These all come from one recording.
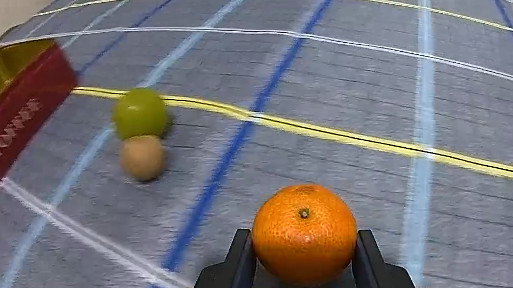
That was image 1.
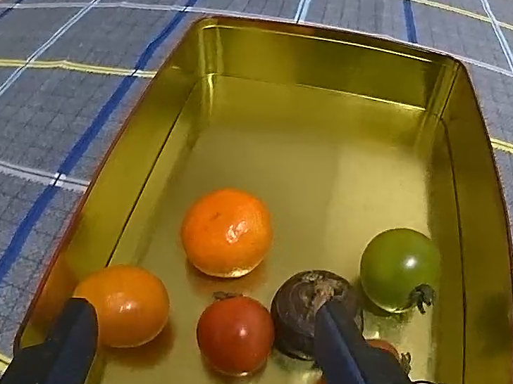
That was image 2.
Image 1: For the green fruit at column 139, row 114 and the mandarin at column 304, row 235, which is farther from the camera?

green fruit

